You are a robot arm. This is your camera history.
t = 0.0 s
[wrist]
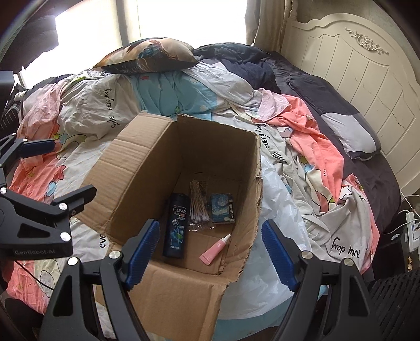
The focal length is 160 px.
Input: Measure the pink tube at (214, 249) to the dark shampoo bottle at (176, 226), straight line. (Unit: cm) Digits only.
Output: 8.4
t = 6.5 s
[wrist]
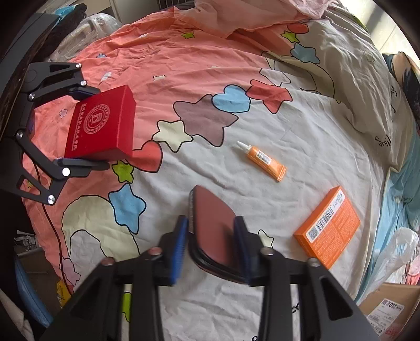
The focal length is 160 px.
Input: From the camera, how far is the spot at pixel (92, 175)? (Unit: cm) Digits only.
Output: 19.2
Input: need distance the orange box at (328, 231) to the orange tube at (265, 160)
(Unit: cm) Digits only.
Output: 12.6
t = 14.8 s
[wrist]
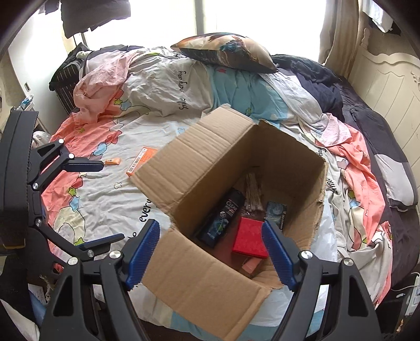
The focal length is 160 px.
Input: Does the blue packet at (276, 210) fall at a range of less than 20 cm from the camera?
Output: nope
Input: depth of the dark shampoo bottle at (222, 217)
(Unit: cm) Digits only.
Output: 31.1
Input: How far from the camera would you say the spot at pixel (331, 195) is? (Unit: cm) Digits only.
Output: 34.9
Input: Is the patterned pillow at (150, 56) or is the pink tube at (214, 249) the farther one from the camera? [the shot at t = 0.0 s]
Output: patterned pillow
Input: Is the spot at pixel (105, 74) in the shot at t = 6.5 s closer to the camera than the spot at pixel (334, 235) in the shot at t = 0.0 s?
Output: yep
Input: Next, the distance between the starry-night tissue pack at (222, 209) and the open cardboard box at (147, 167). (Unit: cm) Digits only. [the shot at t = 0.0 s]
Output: 16.8
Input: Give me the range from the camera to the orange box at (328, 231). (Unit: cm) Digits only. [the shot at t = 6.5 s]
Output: 15.7
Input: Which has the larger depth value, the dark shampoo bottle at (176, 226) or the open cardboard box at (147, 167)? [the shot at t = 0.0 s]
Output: dark shampoo bottle
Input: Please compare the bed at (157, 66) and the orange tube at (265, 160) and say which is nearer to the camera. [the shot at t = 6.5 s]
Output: orange tube
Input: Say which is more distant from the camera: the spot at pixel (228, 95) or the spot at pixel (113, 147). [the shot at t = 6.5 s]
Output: spot at pixel (228, 95)
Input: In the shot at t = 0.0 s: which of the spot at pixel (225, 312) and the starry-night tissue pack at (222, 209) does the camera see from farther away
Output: starry-night tissue pack at (222, 209)
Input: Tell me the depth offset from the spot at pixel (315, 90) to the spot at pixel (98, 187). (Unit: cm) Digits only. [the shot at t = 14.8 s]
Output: -7.4
